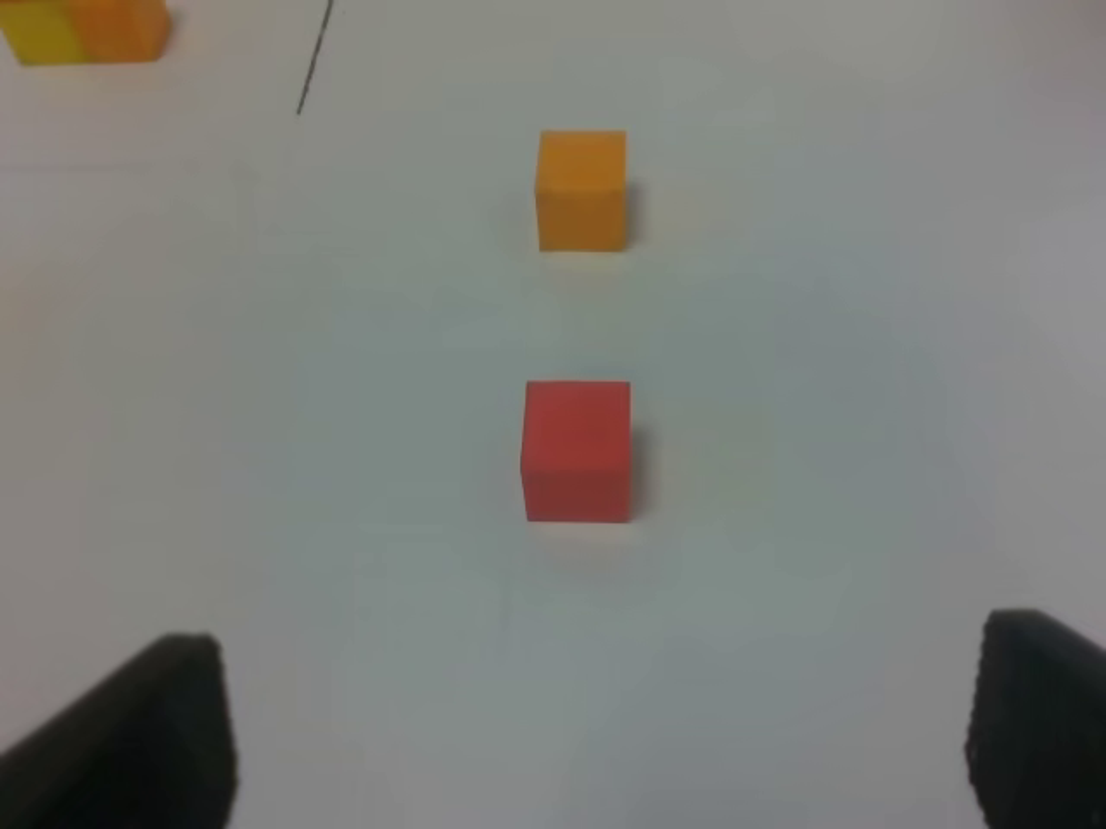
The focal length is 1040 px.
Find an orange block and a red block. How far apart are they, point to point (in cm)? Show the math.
Orange block: pixel (581, 190), depth ≈ 47.5 cm
Red block: pixel (578, 451), depth ≈ 38.8 cm
Difference across the image ≈ 11.6 cm
Depth difference = 47.5 − 38.8 = 8.7 cm
Distance = √(difference across the image² + depth difference²) = √(11.6² + 8.7²) = 14.5 cm
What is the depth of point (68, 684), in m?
0.38
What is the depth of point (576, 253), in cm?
50.6
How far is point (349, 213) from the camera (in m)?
0.53
